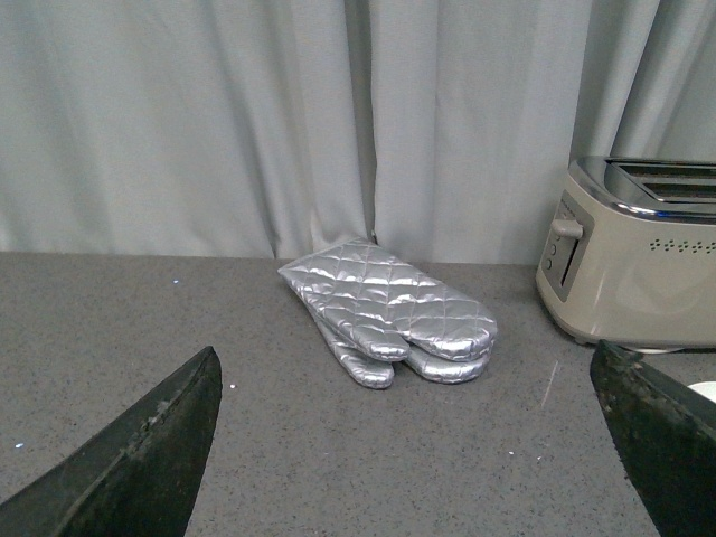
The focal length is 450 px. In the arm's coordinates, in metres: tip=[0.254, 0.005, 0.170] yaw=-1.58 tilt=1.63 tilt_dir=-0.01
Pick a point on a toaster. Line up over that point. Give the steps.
Toaster: pixel (628, 267)
Where the gripper would land: below the picture
Gap right in the picture ≈ 0.274 m
Gap up in the picture ≈ 0.332 m
Picture right, in the arm's axes = (cos(yaw), sin(yaw)) = (cos(-1.58), sin(-1.58)) = (-0.009, -1.000)
Picture up, in the arm's axes = (-sin(yaw), cos(yaw)) = (1.000, -0.009)
Move = gap right × picture right + gap up × picture up = 0.274 × (-0.009, -1.000) + 0.332 × (1.000, -0.009) = (0.330, -0.277) m
Target = tip + move = (0.254, 0.005) + (0.330, -0.277) = (0.584, -0.272) m
Distance to move = √(0.330² + (-0.277)²) = 0.431 m
Lined up before moving (within 0.02 m)? 0.431 ≥ 0.02, so no
